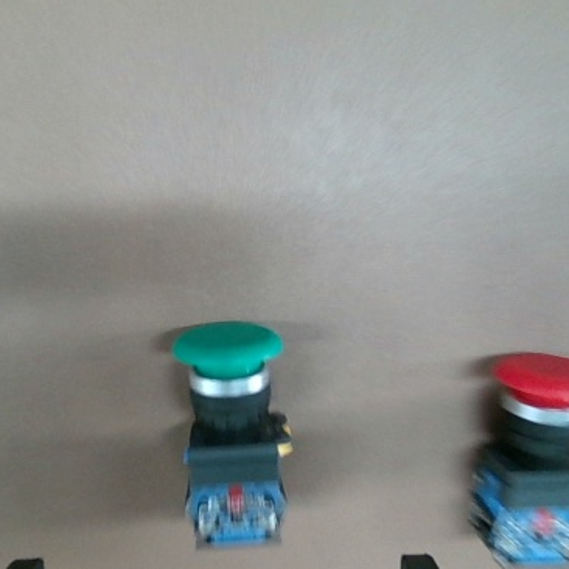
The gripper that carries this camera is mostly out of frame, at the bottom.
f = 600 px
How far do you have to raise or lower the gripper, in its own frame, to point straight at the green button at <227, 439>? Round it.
The up/down offset of the green button at <227, 439> from the tool axis, in the end effector's frame, is 2 cm up.
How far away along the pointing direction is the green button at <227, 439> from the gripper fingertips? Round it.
The along-axis distance from the fingertips to the green button at <227, 439> works out to 5 cm.
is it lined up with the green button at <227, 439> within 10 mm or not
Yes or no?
no
